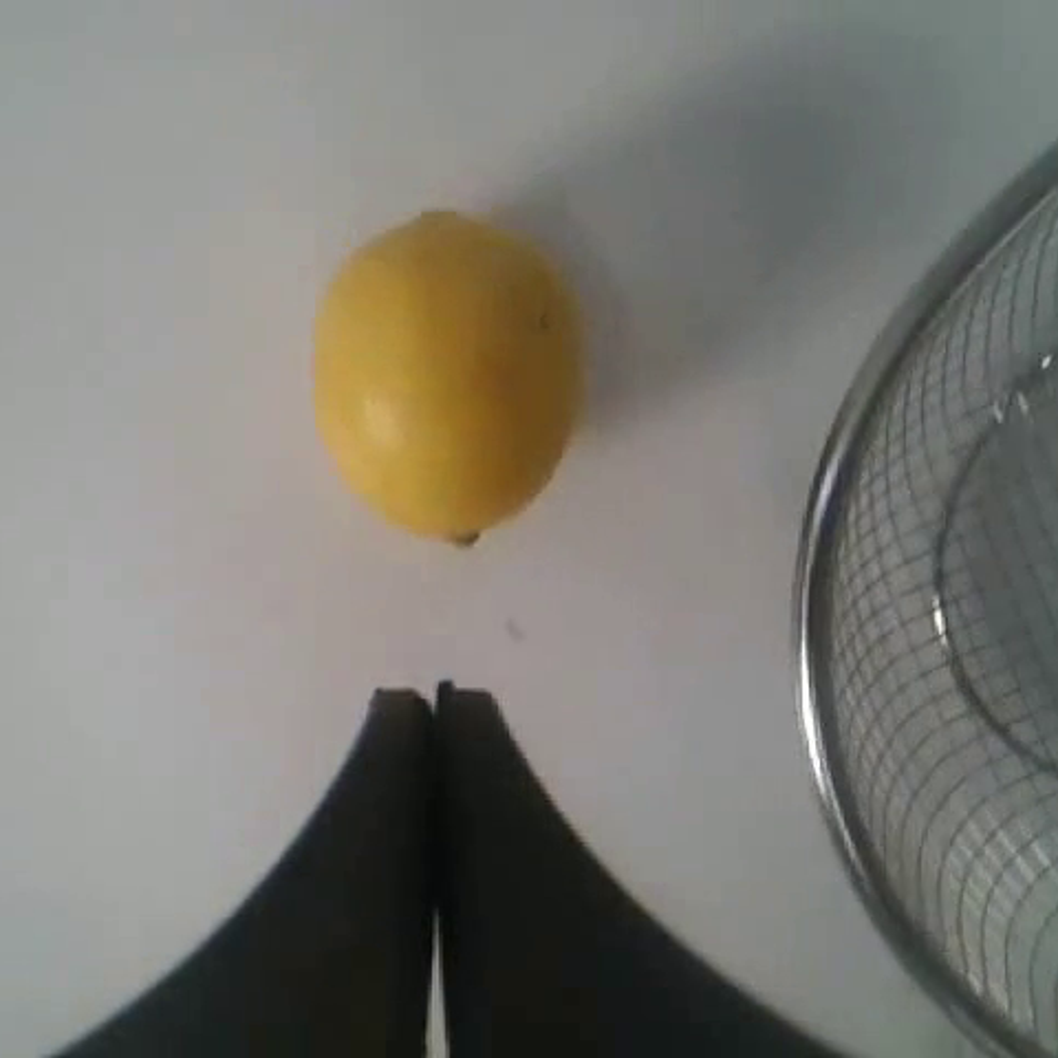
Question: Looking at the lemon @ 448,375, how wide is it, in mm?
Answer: approximately 55 mm

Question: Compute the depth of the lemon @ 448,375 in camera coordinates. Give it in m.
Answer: approximately 0.206 m

